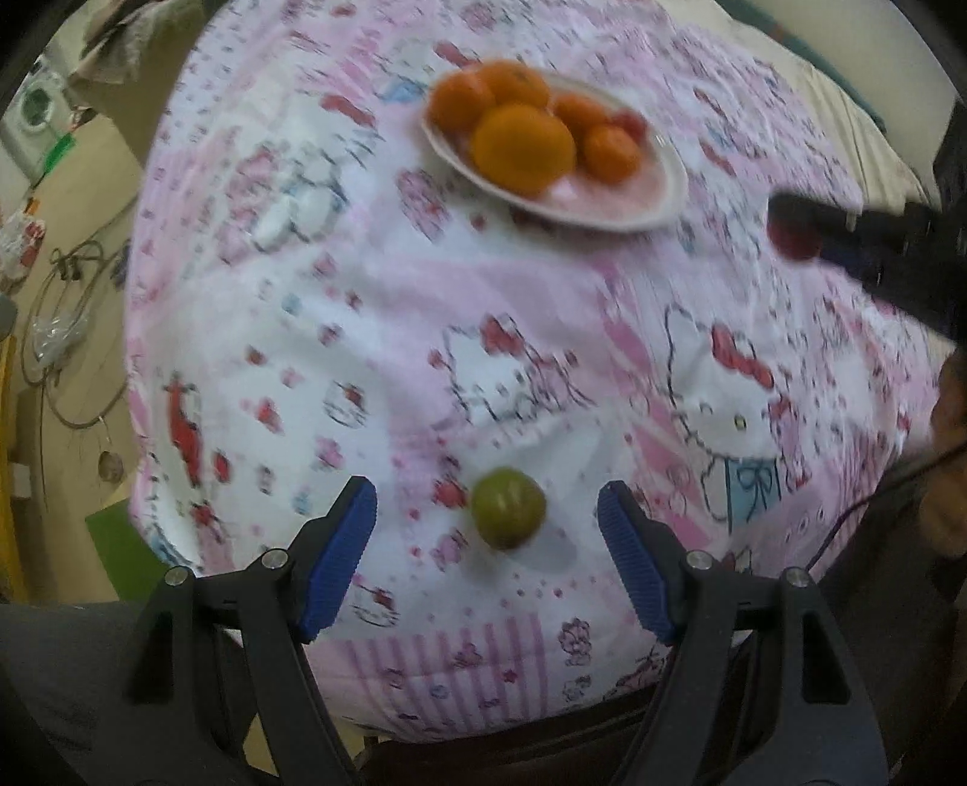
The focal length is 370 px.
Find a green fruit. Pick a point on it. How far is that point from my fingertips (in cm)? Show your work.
Where the fingertips would meet: pixel (485, 485), depth ≈ 13.1 cm
Green fruit: pixel (508, 506), depth ≈ 13.0 cm
Forward = object depth − fingertip depth = 13.0 − 13.1 = -0.1 cm
Right of the fingertips ≈ 0.8 cm
Down from the fingertips ≈ 0.8 cm
Total distance = √(forward² + right² + down²) = √((-0.1)² + 0.8² + 0.8²) = 1.1 cm
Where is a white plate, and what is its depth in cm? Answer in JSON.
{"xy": [653, 198], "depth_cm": 22.3}
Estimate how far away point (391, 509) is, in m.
0.14
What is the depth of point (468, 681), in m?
0.12
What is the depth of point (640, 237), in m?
0.22
